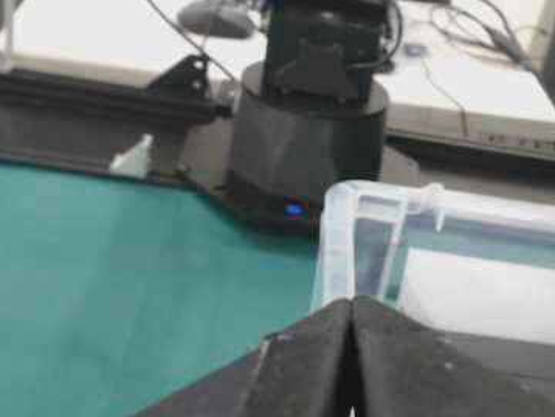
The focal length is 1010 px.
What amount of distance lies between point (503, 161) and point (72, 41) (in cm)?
47.0

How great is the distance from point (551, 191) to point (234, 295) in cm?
34.1

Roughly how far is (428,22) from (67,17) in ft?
1.555

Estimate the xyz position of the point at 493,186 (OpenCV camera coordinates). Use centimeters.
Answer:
(18.4, -1.9, 85.1)

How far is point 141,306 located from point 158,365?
0.061 metres

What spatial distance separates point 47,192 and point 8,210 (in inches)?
1.46

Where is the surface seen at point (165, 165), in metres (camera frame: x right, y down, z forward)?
(-0.088, -0.034, 0.804)

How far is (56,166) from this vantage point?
775 mm

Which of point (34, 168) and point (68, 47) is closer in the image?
point (34, 168)

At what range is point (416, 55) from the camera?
121.3cm

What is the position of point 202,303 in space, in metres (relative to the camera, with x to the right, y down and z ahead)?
(-0.048, 0.060, 0.644)

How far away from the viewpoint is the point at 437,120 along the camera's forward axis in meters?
1.076

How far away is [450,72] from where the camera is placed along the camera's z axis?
46.28 inches

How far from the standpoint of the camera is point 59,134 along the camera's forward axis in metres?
0.837

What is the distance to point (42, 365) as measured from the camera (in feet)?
1.859

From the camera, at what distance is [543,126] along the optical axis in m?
1.093

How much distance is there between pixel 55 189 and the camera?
2.459 ft

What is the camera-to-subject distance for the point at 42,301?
24.50 inches

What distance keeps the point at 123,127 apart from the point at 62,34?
10.42 inches
